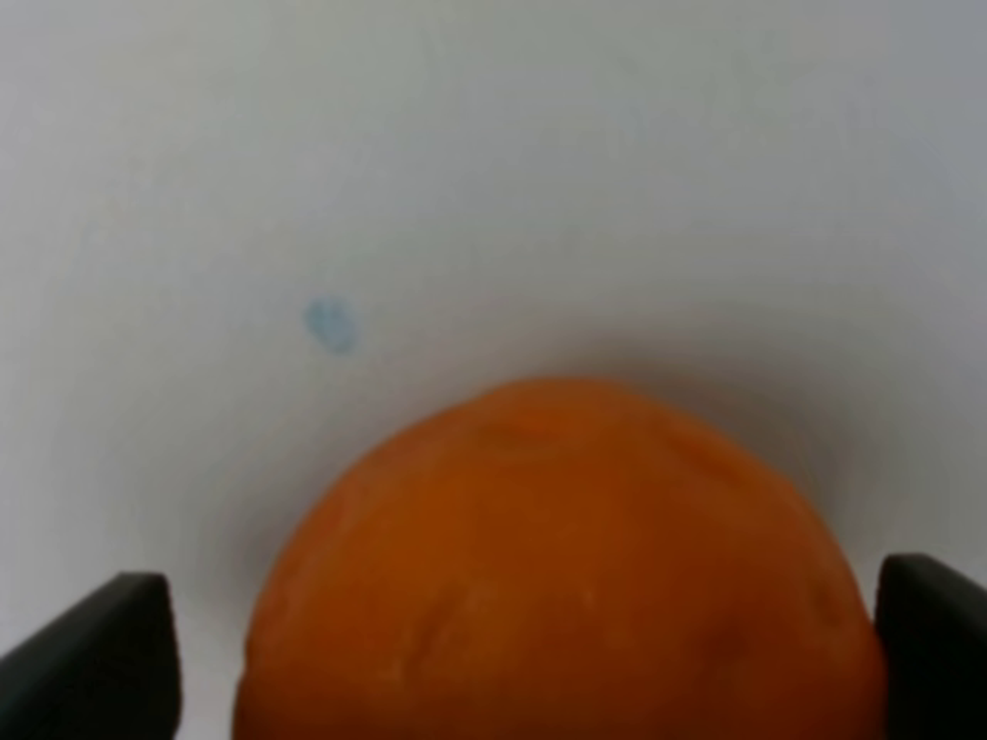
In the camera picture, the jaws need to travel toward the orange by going up.
